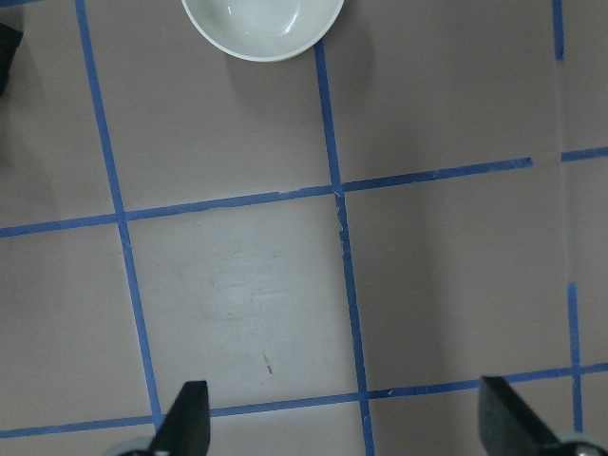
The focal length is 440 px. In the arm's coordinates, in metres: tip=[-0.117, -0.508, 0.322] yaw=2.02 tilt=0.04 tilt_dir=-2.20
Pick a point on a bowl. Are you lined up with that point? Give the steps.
Bowl: at (258, 30)
Where the gripper would land: (325, 259)
Offset right in the image: about -0.064 m
Offset up in the image: about 0.237 m
Image right, in the arm's axes = (cos(yaw), sin(yaw)) = (cos(2.02), sin(2.02)) = (-0.434, 0.901)
Image up, in the arm's axes = (-sin(yaw), cos(yaw)) = (-0.901, -0.434)
Move = offset right * image right + offset up * image up = -0.064 * (-0.434, 0.901) + 0.237 * (-0.901, -0.434) = (-0.186, -0.161) m
New position = tip + move = (-0.117, -0.508) + (-0.186, -0.161) = (-0.303, -0.669) m
Distance to move = sqrt((-0.186)^2 + (-0.161)^2) = 0.246 m
Lined up (within 0.02 m)? 0.246 >= 0.02, so no
